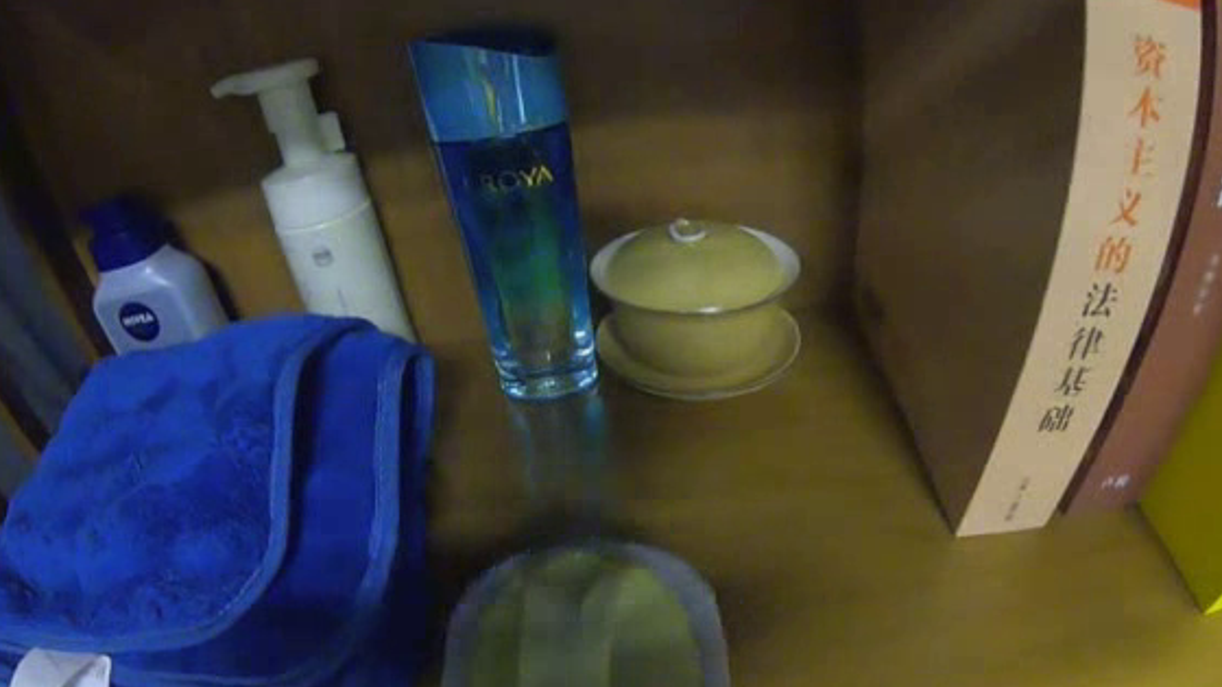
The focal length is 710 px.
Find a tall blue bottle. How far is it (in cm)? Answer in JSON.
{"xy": [509, 212], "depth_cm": 25.2}
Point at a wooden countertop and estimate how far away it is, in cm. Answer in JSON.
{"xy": [989, 675], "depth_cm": 18.5}
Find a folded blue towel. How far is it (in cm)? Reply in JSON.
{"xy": [204, 535], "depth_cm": 18.8}
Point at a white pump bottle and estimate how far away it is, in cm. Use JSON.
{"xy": [326, 206], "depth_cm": 28.1}
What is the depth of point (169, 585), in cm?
18.4
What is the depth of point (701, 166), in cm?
29.8
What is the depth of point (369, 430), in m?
0.214
